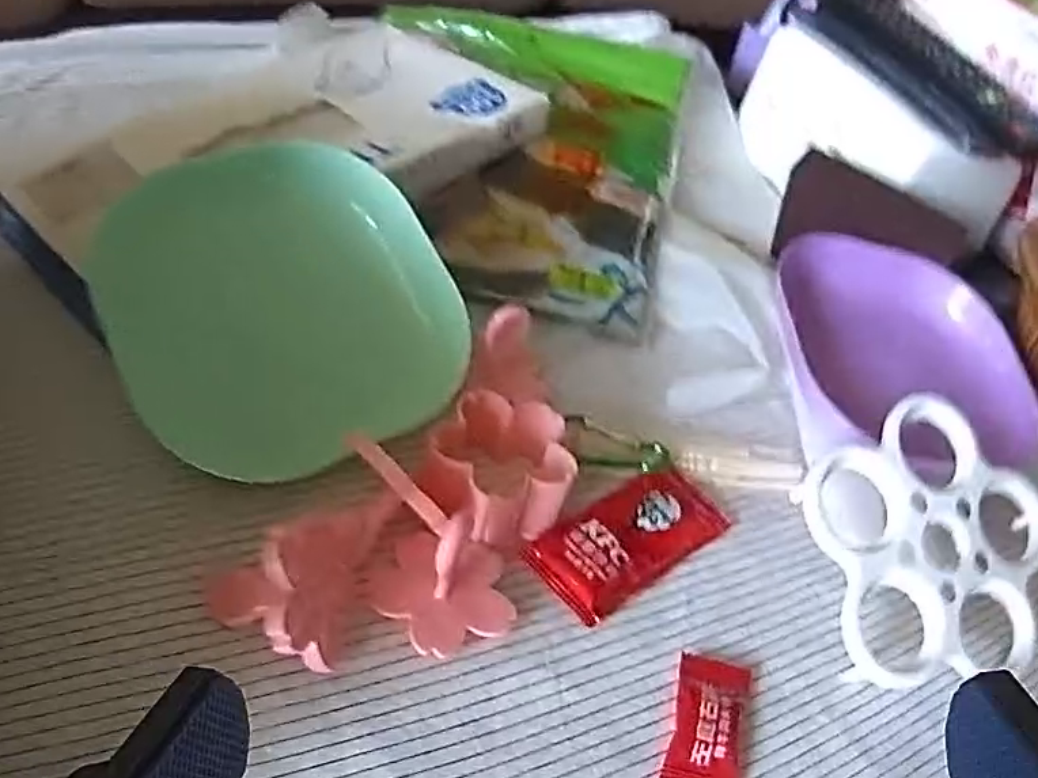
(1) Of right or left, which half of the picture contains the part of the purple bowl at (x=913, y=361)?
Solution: right
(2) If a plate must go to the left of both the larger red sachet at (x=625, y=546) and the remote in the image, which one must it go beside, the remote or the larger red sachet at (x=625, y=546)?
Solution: the larger red sachet
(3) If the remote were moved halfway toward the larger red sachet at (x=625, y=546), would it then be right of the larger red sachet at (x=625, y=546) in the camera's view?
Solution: yes
